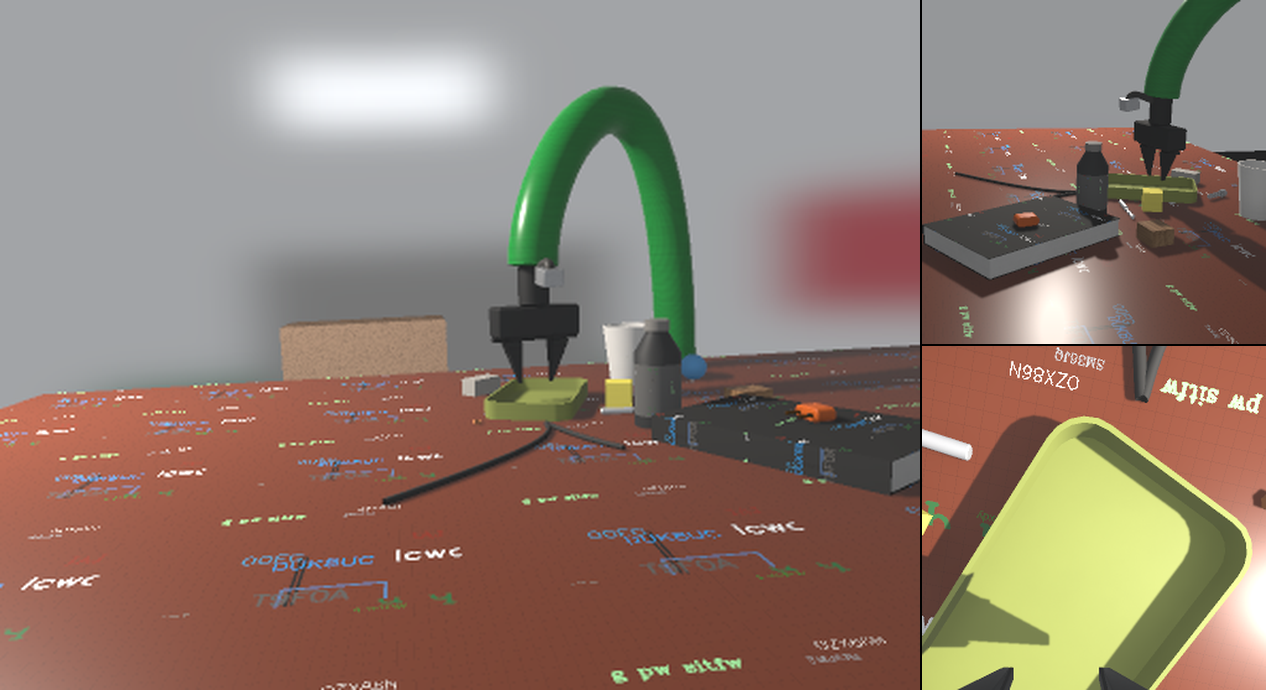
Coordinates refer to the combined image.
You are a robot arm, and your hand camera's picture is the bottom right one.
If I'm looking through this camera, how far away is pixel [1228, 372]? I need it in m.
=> 0.186 m.
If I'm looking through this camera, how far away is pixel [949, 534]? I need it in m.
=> 0.165 m.
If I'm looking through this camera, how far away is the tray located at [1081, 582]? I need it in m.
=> 0.168 m.
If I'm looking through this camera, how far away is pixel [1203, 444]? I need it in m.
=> 0.182 m.
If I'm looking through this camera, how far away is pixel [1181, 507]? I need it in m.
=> 0.176 m.
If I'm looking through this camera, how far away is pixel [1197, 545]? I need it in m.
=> 0.176 m.
